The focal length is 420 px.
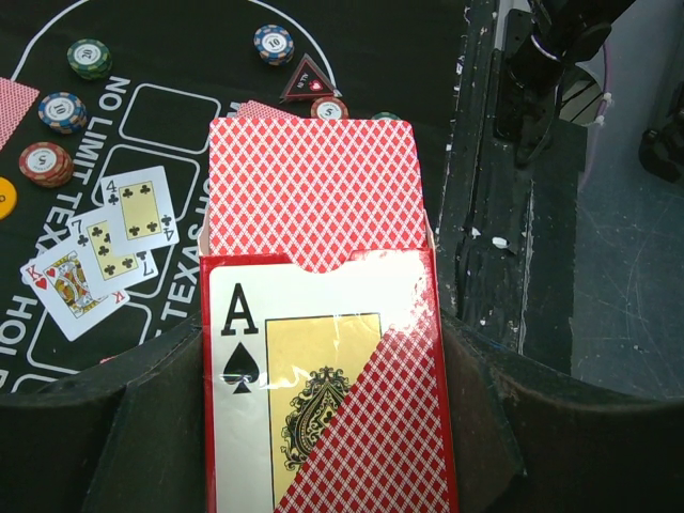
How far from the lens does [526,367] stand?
0.088 metres

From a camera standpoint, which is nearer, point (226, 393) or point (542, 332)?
point (226, 393)

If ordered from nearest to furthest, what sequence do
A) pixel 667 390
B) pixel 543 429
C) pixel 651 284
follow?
pixel 543 429 → pixel 667 390 → pixel 651 284

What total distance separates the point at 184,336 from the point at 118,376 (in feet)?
0.090

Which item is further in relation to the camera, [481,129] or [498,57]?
[498,57]

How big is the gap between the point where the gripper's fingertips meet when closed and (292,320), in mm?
42

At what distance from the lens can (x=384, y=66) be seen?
50.1 centimetres

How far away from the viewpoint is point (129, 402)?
0.245 ft

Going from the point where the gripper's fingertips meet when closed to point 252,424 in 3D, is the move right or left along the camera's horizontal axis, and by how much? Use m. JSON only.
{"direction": "left", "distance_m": 0.018}

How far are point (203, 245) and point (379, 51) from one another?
1.564 ft

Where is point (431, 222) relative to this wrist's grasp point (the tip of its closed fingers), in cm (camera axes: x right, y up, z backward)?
(10.6, 5.8, -30.2)

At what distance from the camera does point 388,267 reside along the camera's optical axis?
4.54 inches

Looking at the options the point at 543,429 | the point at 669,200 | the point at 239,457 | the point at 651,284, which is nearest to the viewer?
the point at 543,429

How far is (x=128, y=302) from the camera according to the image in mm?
389

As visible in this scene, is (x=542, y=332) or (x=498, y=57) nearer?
(x=542, y=332)

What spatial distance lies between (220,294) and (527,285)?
0.406 metres

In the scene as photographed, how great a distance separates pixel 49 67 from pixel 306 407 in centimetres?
52.1

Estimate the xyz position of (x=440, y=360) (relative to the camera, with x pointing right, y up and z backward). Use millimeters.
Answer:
(29, -27, -112)

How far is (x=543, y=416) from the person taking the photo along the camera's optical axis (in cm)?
6.4

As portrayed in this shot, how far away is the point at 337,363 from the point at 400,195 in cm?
5.2

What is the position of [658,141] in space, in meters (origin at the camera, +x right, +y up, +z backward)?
(0.373, 0.136, -0.475)

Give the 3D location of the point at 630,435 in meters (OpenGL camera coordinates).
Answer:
(0.033, -0.019, -0.045)

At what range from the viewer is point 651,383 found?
16.77 inches

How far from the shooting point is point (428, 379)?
110 mm

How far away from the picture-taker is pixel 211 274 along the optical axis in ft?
0.354

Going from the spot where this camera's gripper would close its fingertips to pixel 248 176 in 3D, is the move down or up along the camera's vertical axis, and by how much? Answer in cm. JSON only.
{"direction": "up", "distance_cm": 4.2}

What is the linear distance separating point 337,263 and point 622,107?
58.5 centimetres
